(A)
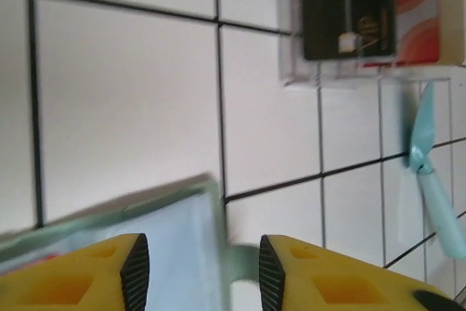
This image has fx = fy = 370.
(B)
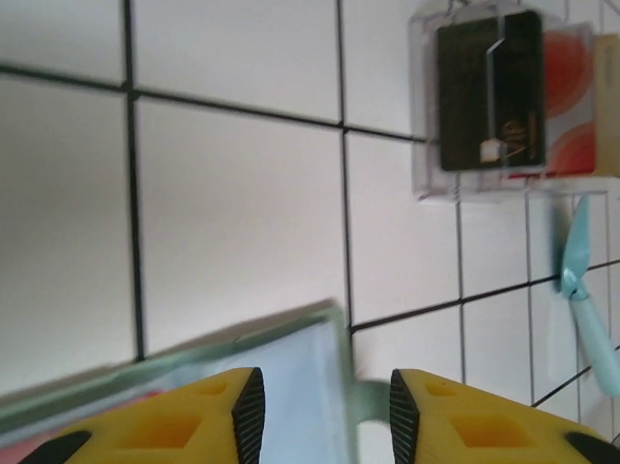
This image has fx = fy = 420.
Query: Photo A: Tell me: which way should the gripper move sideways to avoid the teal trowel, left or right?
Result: Left
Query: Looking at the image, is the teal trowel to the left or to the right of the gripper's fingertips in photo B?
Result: Right
